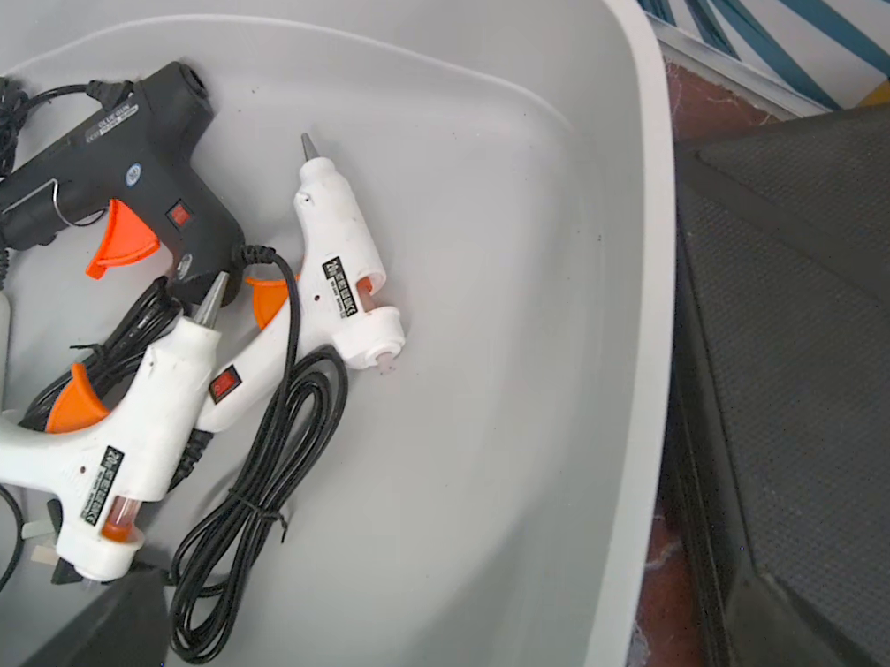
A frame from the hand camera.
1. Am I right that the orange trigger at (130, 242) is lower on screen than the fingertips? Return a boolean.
False.
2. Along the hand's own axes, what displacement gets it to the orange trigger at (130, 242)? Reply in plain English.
Move the gripper 16.6 cm left, 4.2 cm down and 22.1 cm forward.
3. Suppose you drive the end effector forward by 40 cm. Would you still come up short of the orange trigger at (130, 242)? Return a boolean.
false
